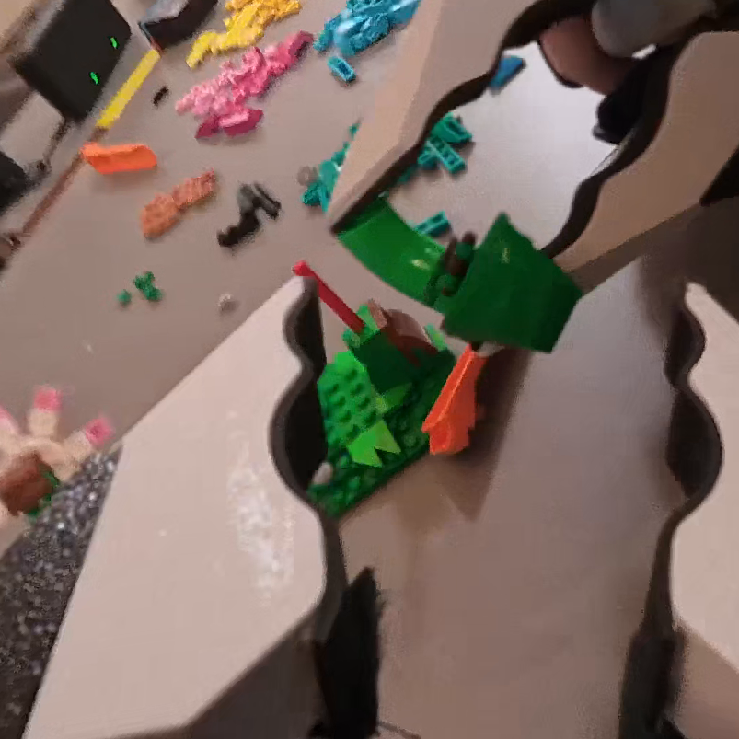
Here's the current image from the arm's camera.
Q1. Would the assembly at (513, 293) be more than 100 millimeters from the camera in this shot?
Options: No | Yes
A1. Yes

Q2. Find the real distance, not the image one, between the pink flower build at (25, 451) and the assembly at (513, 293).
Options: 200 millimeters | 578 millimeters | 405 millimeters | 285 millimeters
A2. 200 millimeters

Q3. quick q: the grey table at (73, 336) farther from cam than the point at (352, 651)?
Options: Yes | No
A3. Yes

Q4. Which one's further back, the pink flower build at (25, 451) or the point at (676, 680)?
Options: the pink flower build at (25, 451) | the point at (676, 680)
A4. the pink flower build at (25, 451)

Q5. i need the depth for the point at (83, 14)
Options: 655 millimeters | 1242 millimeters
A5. 655 millimeters

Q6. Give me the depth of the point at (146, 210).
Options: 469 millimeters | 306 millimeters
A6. 469 millimeters

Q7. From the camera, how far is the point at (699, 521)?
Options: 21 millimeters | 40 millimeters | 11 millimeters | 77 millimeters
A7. 77 millimeters

